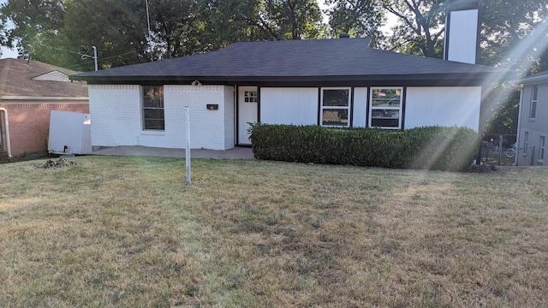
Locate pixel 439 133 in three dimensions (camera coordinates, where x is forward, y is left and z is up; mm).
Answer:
(8984, -4029, 489)

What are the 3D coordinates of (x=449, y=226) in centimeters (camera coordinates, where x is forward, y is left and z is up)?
(460, -218, -90)

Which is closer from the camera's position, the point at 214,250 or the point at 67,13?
the point at 214,250

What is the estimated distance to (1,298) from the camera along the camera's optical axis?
9.68ft

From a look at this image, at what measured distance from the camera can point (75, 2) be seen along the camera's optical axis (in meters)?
26.0

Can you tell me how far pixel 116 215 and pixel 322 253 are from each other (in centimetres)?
286

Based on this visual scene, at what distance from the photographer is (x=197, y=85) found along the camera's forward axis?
37.7ft

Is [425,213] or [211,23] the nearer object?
[425,213]

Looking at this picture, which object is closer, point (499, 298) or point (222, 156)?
point (499, 298)

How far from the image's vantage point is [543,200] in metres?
5.89

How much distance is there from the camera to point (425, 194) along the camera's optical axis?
623 cm

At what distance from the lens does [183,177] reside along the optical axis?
739 cm

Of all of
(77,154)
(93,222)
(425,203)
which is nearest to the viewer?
(93,222)

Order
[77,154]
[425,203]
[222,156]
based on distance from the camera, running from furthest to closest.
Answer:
[77,154] → [222,156] → [425,203]

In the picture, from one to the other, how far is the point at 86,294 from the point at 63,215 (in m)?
2.37

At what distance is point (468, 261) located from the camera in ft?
11.7

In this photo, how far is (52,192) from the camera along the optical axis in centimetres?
620

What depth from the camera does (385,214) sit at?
509 centimetres

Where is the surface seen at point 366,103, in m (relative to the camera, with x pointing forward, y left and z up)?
(11.04, -2.75, 1.50)

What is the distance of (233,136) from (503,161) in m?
13.8

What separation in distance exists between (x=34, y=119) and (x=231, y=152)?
9362 millimetres

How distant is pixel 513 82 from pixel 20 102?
22.6m

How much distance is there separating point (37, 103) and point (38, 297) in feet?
48.7
